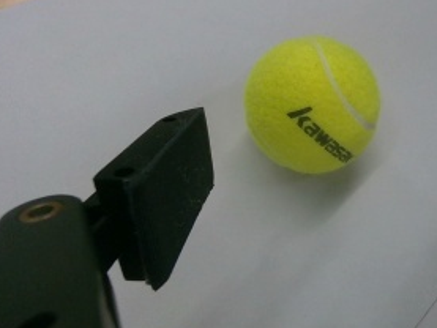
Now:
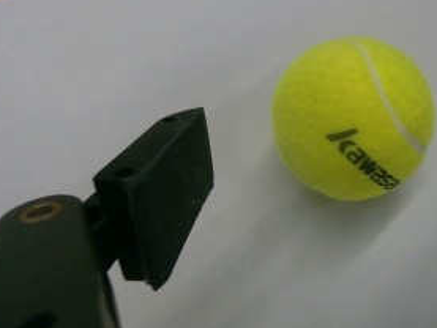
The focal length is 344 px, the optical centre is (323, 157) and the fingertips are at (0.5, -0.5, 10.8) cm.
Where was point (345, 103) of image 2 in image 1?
[301, 86]
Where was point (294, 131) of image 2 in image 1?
[261, 112]
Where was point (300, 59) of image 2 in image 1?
[266, 54]
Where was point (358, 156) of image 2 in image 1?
[314, 130]
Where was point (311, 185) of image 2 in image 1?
[278, 160]
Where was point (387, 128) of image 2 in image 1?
[336, 106]
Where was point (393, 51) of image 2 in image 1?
[342, 46]
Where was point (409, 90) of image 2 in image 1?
[354, 76]
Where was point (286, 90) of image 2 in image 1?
[255, 79]
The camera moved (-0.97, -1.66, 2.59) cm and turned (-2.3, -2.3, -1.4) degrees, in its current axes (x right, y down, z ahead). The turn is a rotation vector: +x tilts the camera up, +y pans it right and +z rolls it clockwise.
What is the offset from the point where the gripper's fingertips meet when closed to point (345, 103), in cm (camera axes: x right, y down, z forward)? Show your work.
In image 1: (301, 86)
Lens distortion: small
Without the rotation = (301, 86) rotated by (2.3, 2.3, 1.4) degrees = (317, 71)
Parallax in y = 71 − 103 = -32 px
Pixels from centre = 71 − 157 = -86 px
Depth = (focal length × move down − pixels from centre × move ahead) / parallax = (344 × (-1.66) − (-86) × 2.59) / (-32) = (-571.04 − (-222.74)) / (-32) = -348.3 / (-32) = 10.9 cm
Right of the camera = (x − centre x) × depth / focal length = (345 − 323) × 10.9 / 344 = 0.7 cm
Down from the camera = (y − centre y) × depth / focal length = (103 − 157) × 10.9 / 344 = -1.7 cm
From the fingertips = (right, down, depth) − fingertips = (0.7, -1.7, 10.9) − (0.5, -0.5, 10.8) = (0.2, -1.2, 0.1) cm
Between the fingers? maybe
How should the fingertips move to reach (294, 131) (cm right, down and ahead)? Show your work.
In image 1: (261, 112)
Lens distortion: small
Without the rotation = (261, 112) rotated by (2.3, 2.3, 1.4) degrees = (276, 97)
Parallax in y = 97 − 131 = -34 px
Pixels from centre = 97 − 157 = -60 px
Depth = (focal length × move down − pixels from centre × move ahead) / parallax = (344 × (-1.66) − (-60) × 2.59) / (-34) = (-571.04 − (-155.4)) / (-34) = -415.64 / (-34) = 12.2 cm
Right of the camera = (x − centre x) × depth / focal length = (294 − 323) × 12.2 / 344 = -1.0 cm
Down from the camera = (y − centre y) × depth / focal length = (131 − 157) × 12.2 / 344 = -0.9 cm
From the fingertips = (right, down, depth) − fingertips = (-1.0, -0.9, 12.2) − (0.5, -0.5, 10.8) = (-1.5, -0.4, 1.4) cm
Between the fingers? no
